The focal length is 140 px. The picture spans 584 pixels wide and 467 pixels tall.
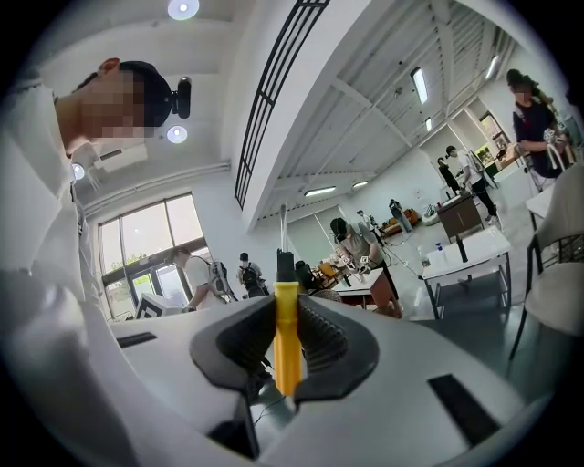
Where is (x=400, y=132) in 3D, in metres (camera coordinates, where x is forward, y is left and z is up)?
(2.481, -2.763, 2.446)

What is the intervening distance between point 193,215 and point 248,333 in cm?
443.5

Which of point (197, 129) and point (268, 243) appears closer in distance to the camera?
point (197, 129)

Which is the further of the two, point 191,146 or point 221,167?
point 221,167

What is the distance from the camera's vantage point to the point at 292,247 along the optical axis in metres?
4.51

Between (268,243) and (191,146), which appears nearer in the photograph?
(191,146)

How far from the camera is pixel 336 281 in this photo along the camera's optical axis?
359.3 cm

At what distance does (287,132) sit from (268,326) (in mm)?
1778

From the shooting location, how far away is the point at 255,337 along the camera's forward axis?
0.246 ft

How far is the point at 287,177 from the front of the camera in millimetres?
2868

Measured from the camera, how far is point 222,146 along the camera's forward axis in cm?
307.1

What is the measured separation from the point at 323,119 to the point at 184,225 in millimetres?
4150

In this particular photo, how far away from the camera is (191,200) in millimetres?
3545

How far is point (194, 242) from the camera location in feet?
10.96

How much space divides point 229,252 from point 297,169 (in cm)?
271.0

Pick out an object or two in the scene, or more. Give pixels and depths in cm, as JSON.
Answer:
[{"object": "screwdriver", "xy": [286, 351], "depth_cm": 9.1}]

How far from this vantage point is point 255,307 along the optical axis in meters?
0.08

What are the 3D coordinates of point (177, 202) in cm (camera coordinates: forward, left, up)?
(335.9, 336.8, 81.2)
